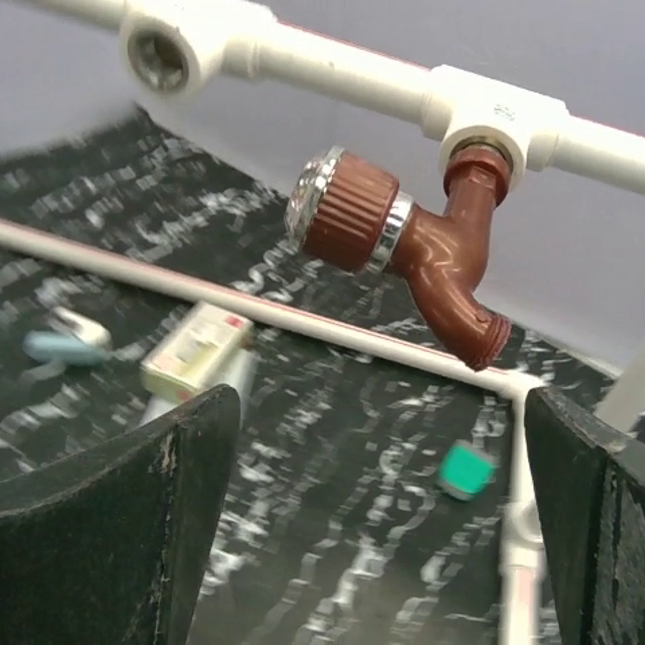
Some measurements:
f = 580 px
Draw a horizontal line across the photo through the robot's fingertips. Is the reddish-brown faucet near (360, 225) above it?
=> Yes.
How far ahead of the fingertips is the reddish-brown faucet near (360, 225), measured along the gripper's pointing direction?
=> ~6.1 cm.
